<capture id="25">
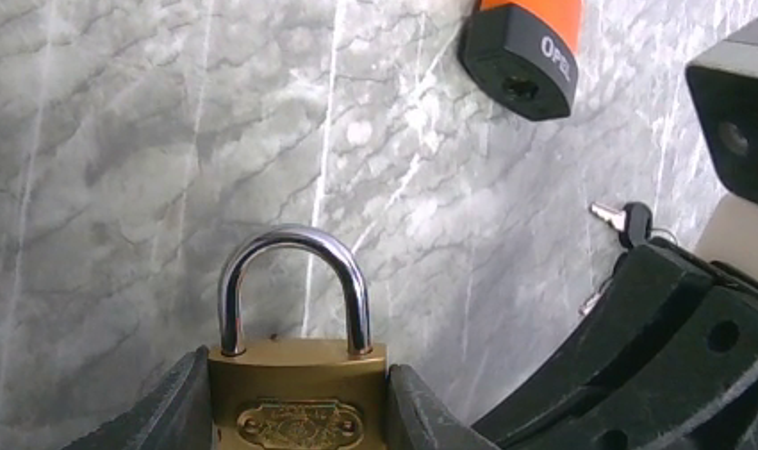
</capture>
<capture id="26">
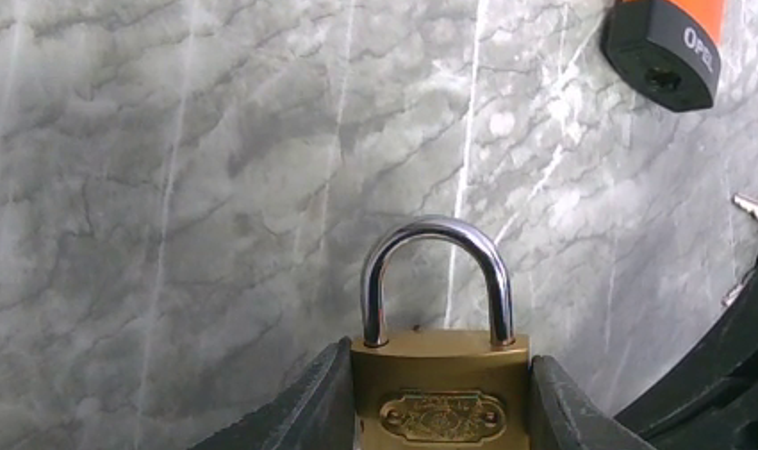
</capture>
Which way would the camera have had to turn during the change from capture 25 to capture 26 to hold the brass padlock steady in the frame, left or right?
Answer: right
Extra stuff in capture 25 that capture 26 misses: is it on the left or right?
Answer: right
